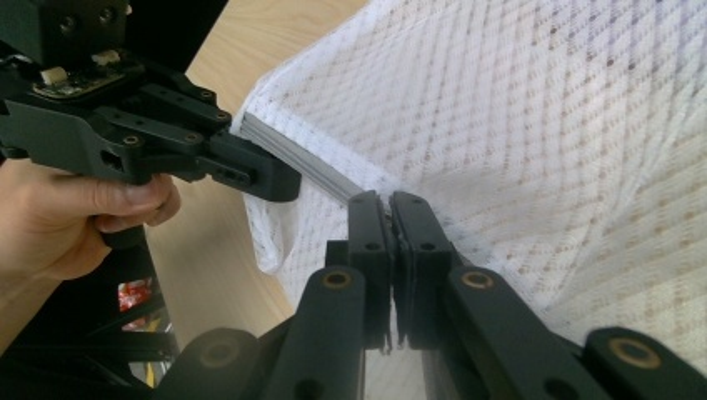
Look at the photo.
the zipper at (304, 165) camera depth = 5 inches
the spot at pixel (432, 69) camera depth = 6 inches
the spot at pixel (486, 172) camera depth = 5 inches
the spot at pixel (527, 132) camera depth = 5 inches
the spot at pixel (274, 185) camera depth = 6 inches
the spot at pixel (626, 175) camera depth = 4 inches
